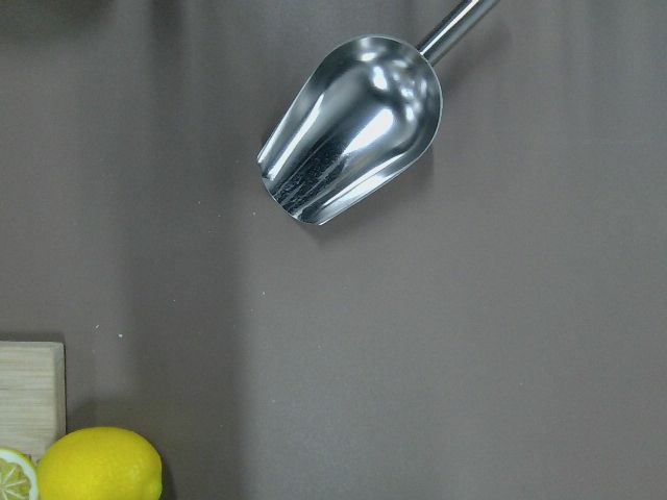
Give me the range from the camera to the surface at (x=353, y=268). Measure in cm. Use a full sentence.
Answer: The z-distance from the camera to the surface at (x=353, y=268) is 38.3 cm.
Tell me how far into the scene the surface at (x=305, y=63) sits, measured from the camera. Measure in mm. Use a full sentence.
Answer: Along the camera's viewing axis, the surface at (x=305, y=63) is 377 mm out.
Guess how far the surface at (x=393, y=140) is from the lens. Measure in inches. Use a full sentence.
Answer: From where the picture was taken, the surface at (x=393, y=140) is about 13.8 in away.
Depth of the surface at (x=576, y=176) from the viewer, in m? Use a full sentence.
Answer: Along the camera's viewing axis, the surface at (x=576, y=176) is 0.382 m out.
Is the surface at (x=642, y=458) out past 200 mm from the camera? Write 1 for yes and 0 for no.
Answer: 1
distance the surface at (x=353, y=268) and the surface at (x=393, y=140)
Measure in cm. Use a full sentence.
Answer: The vector from the surface at (x=353, y=268) to the surface at (x=393, y=140) has a length of 10.4 cm.
